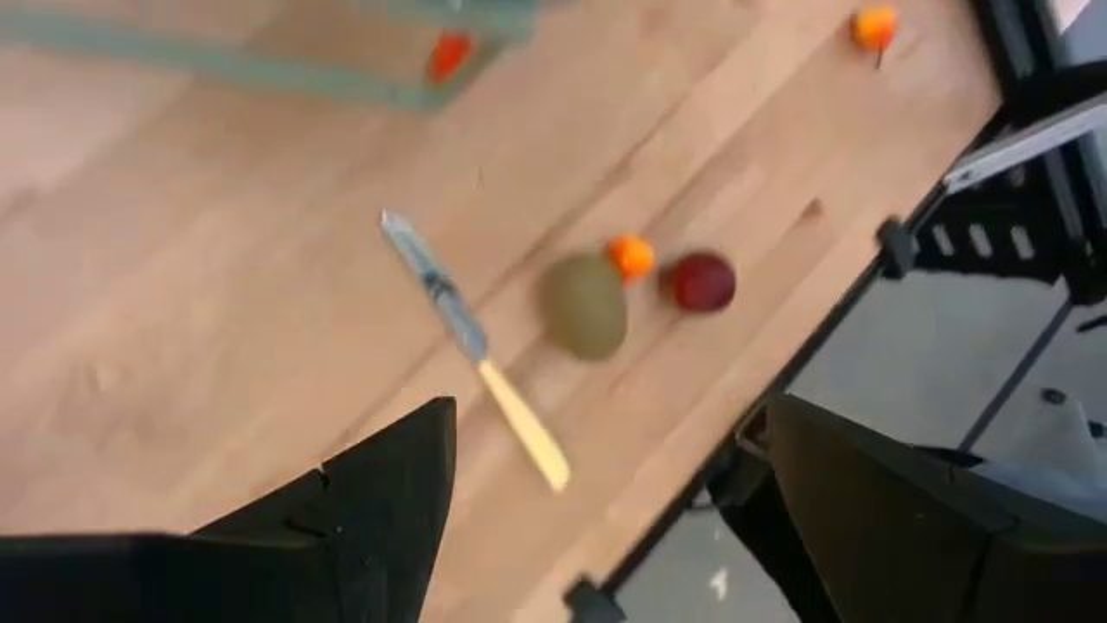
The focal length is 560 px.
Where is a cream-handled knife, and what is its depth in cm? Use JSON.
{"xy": [524, 423], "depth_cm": 37.2}
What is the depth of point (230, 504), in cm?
31.4
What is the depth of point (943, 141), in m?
0.53
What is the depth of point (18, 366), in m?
0.27
